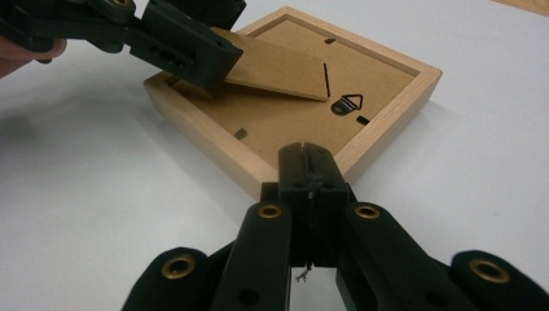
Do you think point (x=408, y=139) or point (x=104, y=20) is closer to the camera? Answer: point (x=104, y=20)
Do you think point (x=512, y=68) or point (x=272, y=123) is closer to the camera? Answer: point (x=272, y=123)
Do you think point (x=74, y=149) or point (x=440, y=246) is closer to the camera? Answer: point (x=440, y=246)
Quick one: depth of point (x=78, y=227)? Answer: 13.8 centimetres
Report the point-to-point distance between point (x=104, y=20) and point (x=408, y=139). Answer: 15.9 centimetres
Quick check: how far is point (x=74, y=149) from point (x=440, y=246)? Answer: 20.6 centimetres
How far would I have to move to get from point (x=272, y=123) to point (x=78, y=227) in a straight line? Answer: 10.9 centimetres
